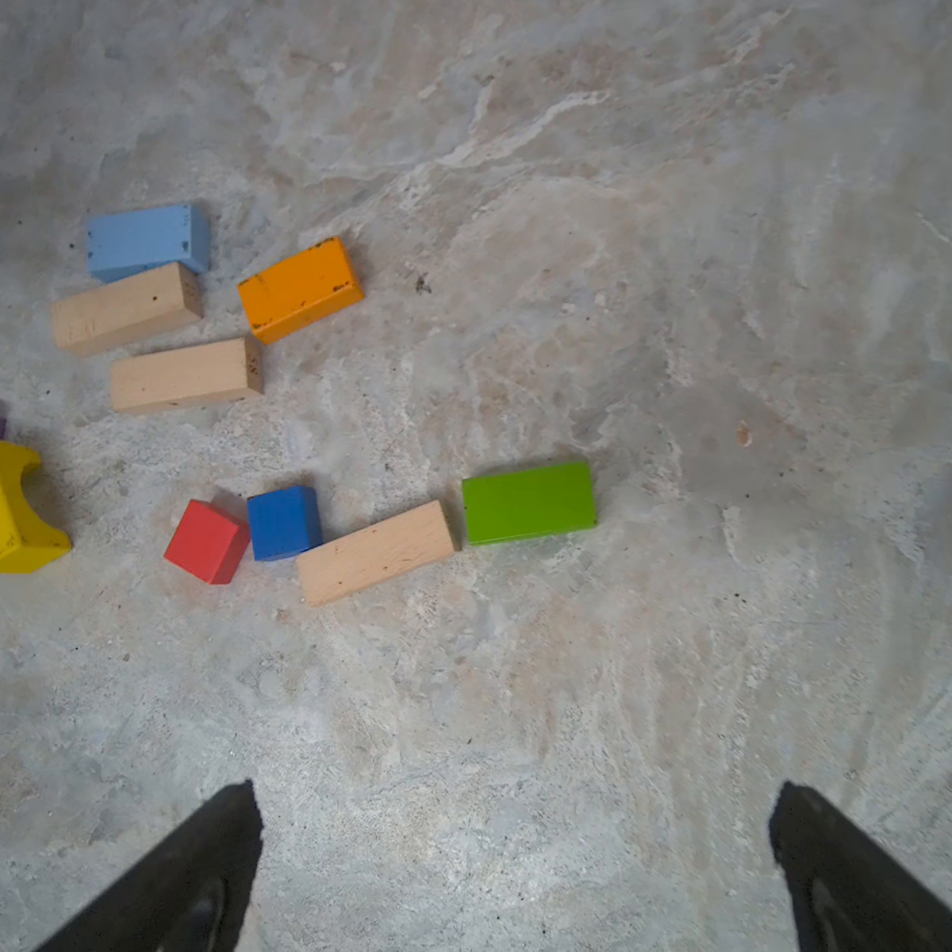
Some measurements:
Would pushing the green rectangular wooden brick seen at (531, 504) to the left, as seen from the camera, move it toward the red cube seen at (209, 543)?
Yes
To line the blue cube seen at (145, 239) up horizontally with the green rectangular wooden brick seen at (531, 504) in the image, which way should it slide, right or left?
Right
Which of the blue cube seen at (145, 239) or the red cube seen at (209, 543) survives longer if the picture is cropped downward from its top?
The red cube
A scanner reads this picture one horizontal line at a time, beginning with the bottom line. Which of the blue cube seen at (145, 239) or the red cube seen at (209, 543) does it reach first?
The red cube
